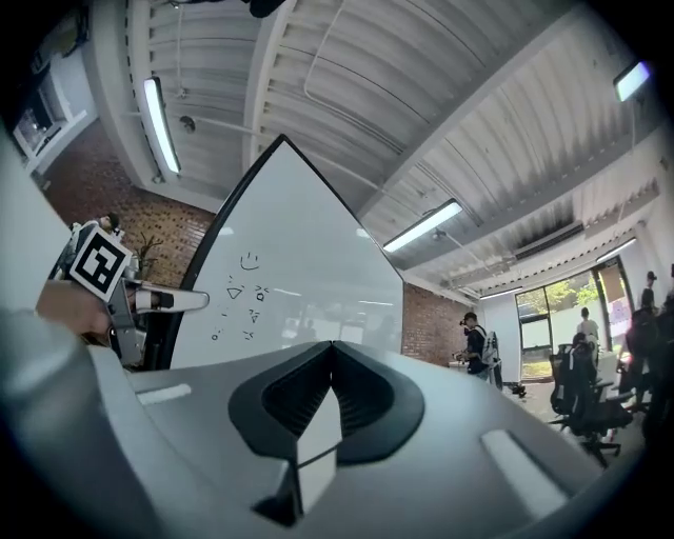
How long would a straight line from the spot at pixel (x=417, y=178) to the spot at pixel (x=443, y=336) be?
(1) 4.4 feet
(2) 9.1 feet
(2)

Guess how far the spot at pixel (x=437, y=308) is from the lens.
(1) 9.0 feet
(2) 19.1 feet
(3) 4.3 feet
(4) 40.5 feet
(1)

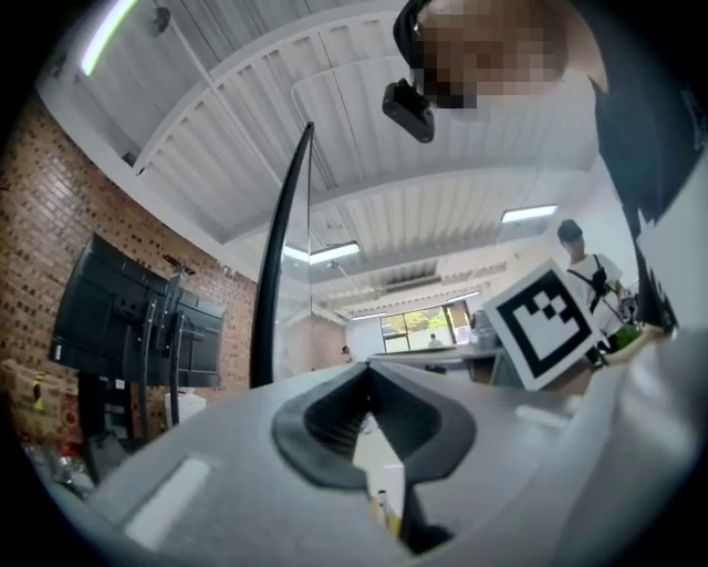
How long would a straight line from the spot at pixel (x=320, y=330) to the spot at pixel (x=487, y=294) be?
(1) 13.4 feet
(2) 6.5 feet
(1)

Guess how far the spot at pixel (x=378, y=208) is from the lens.
(1) 6.1 feet
(2) 11.1 feet
(3) 1.8 feet
(4) 3.3 feet
(1)

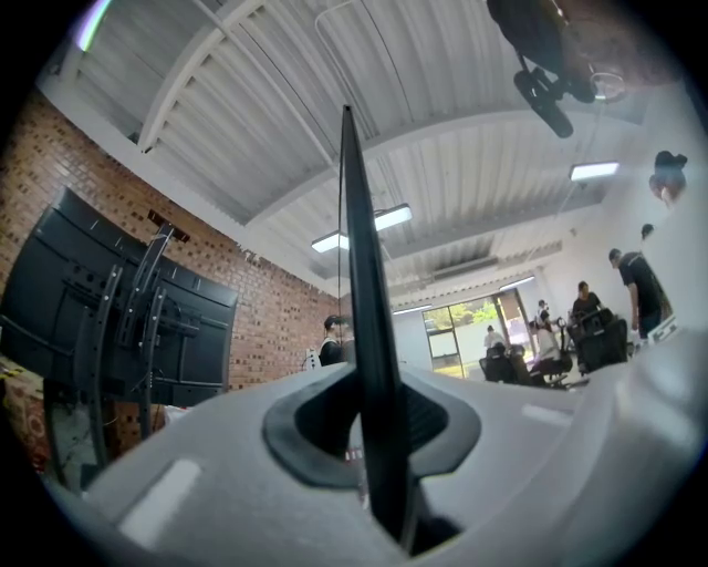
How long would a straight line from the spot at pixel (x=298, y=250) to the spot at pixel (x=259, y=202) be?
(1) 1.4 feet
(2) 2.8 feet
(3) 0.7 feet
(4) 0.3 feet
(2)

Guess how far the spot at pixel (x=311, y=292) is from the lens.
(1) 11.5 feet
(2) 7.8 feet
(2)

